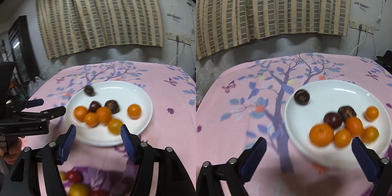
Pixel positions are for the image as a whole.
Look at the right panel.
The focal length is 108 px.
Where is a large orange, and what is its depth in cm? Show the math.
Location: (321, 134)
Endpoints: (319, 123), (322, 147)
Size in the image = sqrt((322 - 319)^2 + (147 - 123)^2) = 24 px
Real size ≈ 4.3 cm
Depth = focal length * real size / size in the image = 108 * 4.3 / 24 = 19.3 cm
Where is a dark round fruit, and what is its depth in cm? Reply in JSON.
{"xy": [302, 97], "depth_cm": 25.5}
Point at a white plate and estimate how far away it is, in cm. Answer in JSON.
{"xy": [345, 91], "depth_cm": 30.8}
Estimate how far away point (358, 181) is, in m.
0.151
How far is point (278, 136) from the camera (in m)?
0.214
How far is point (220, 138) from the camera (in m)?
0.189
